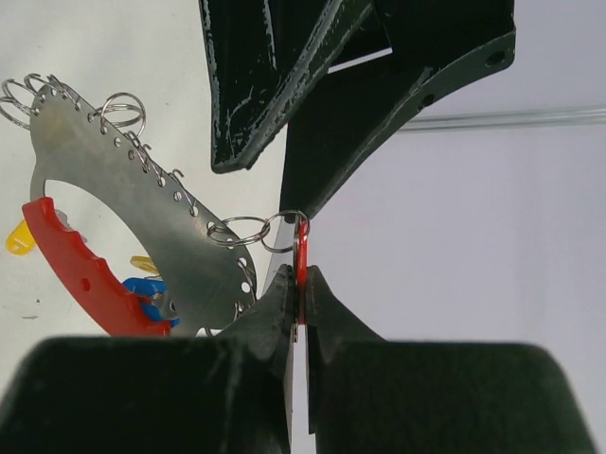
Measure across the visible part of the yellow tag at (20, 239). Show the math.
Real size ≈ 2.1 cm
Edge pixels: (13, 232), (30, 249)
Size in the image = √((30 − 13)² + (249 − 232)²) = 24 px
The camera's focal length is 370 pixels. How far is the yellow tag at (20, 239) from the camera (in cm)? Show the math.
Depth = focal length × real size ÷ size in the image = 370 × 2.1 ÷ 24 = 32.4 cm
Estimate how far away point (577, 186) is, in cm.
74.0
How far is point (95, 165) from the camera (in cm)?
16.1
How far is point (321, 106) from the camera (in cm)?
16.7
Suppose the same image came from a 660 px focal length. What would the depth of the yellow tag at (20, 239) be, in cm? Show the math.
Depth = focal length × real size ÷ size in the image = 660 × 2.1 ÷ 24 = 57.8 cm
